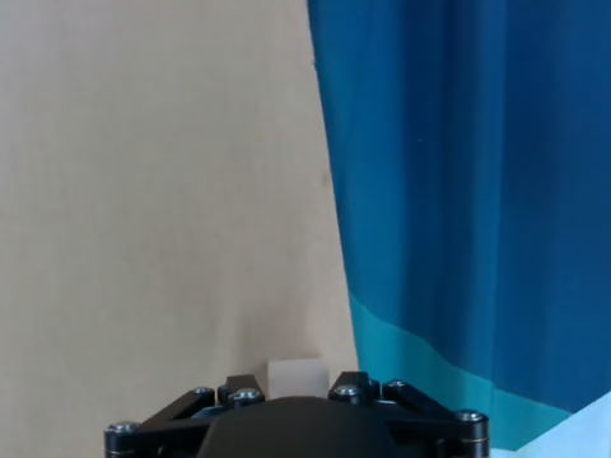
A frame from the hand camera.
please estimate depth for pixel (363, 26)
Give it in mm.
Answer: about 335 millimeters
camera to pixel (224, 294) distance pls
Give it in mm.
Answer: about 317 millimeters
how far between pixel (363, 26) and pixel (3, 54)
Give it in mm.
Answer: about 202 millimeters
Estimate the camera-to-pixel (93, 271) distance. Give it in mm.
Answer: about 314 millimeters
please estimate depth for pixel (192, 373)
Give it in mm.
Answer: about 313 millimeters
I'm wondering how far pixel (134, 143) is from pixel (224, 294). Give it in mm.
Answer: about 98 millimeters
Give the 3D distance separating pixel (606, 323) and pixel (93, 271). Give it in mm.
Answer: about 291 millimeters
